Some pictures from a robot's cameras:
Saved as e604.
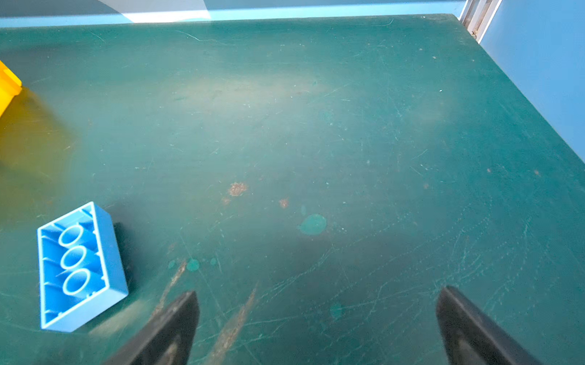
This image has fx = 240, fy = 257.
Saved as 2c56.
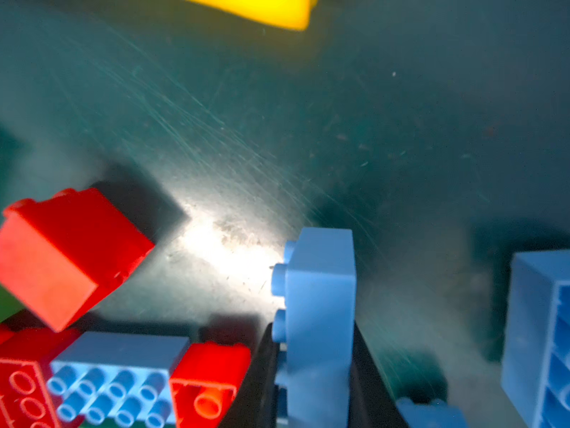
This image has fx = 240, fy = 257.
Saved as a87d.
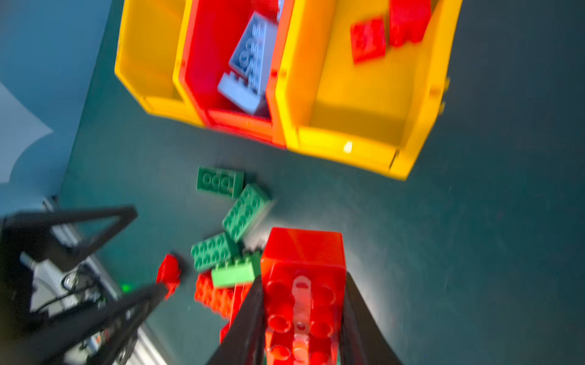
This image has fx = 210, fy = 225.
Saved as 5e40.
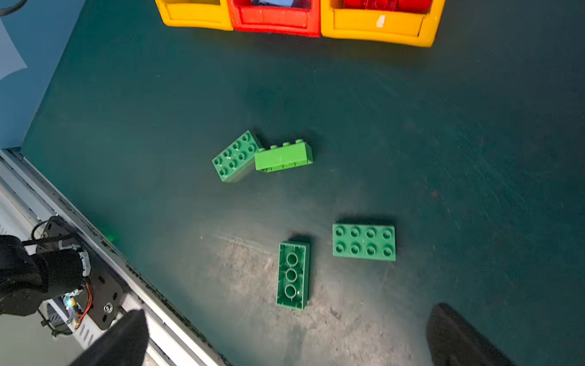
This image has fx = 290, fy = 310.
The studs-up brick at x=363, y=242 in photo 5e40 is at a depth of 12.3 inches.
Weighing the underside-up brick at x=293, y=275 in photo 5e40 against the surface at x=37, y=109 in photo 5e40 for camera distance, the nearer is the underside-up brick at x=293, y=275 in photo 5e40.
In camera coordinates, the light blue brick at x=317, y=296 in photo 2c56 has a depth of 2.7 inches.
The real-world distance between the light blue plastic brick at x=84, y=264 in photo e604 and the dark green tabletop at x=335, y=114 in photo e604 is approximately 8.5 inches.
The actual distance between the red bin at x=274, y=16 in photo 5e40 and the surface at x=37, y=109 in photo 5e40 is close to 21.0 inches.
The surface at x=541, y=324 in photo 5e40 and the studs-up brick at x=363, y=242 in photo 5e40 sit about 6.4 inches from each other.
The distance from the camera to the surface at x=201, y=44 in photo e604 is 12.8 inches.
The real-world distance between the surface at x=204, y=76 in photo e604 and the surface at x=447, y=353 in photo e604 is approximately 12.0 inches.
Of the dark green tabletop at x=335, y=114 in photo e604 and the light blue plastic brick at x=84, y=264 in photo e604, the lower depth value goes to the light blue plastic brick.
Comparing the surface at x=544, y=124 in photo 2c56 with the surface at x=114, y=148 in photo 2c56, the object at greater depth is the surface at x=114, y=148 in photo 2c56.
